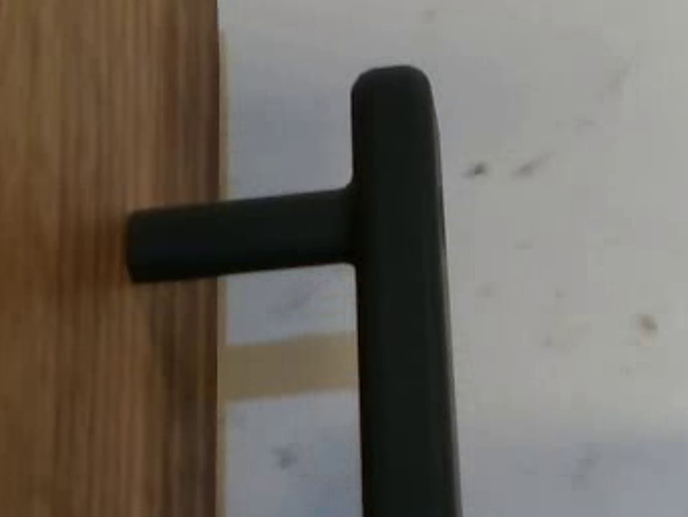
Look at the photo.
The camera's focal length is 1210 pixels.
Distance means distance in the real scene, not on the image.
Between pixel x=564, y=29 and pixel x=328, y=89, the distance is 6cm.
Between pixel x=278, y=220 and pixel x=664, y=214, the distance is 10cm.
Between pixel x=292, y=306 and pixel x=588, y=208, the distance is 7cm.
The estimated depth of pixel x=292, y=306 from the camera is 28cm.
